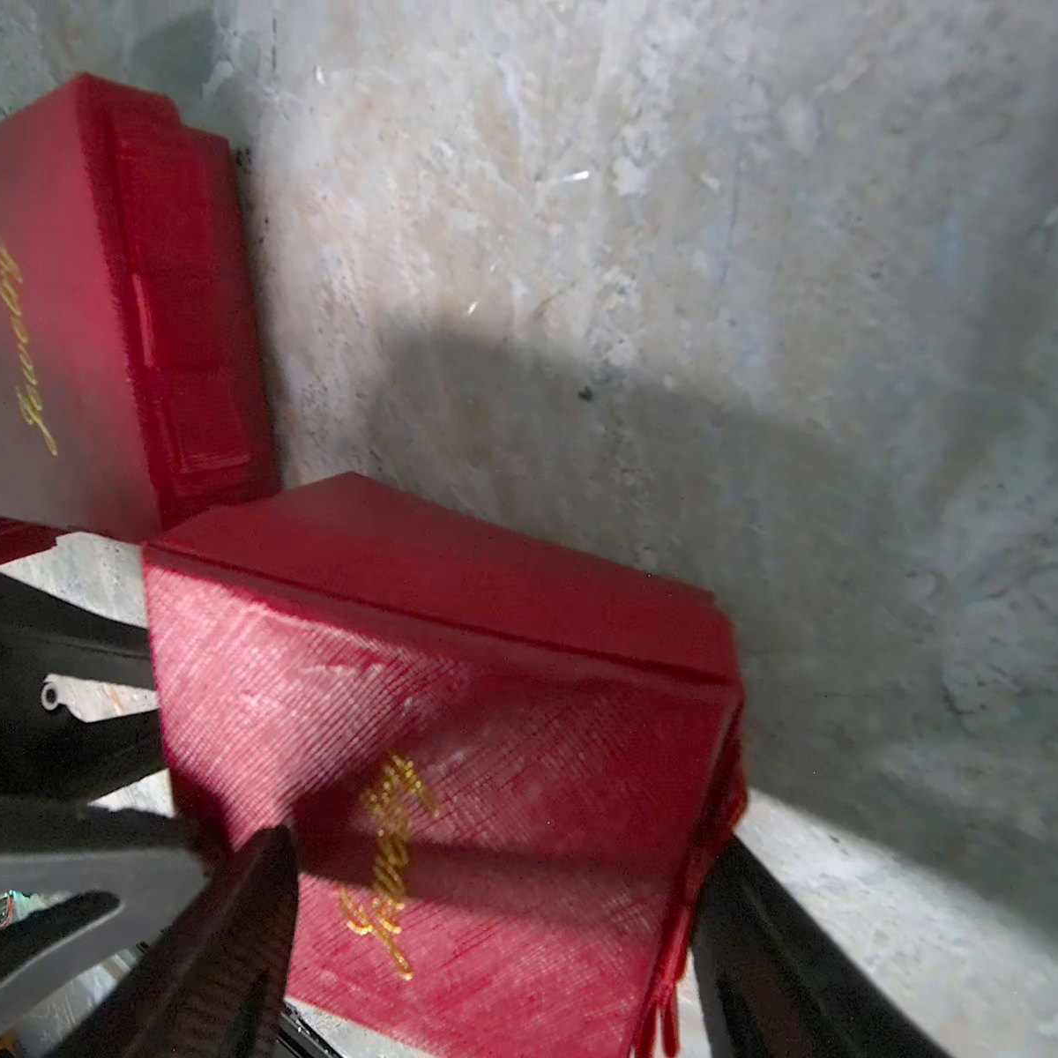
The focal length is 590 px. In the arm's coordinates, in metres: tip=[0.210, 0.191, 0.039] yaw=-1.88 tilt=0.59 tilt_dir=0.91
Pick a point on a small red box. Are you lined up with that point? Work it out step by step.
Small red box: pixel (81, 214)
Spot straight below the gripper: (479, 862)
Error right in the image ~ -0.092 m
Error up in the image ~ 0.098 m
Image right, in the arm's axes = (cos(yaw), sin(yaw)) = (cos(-1.88), sin(-1.88)) = (-0.304, -0.953)
Image up, in the arm's axes = (-sin(yaw), cos(yaw)) = (0.953, -0.304)
Move = error right * image right + error up * image up = -0.092 * (-0.304, -0.953) + 0.098 * (0.953, -0.304) = (0.121, 0.058) m
Target = tip + move = (0.210, 0.191) + (0.121, 0.058) = (0.331, 0.249) m
Distance to move = sqrt(0.121**2 + 0.058**2) = 0.134 m
Lined up (within 0.02 m)? 0.134 >= 0.02, so no
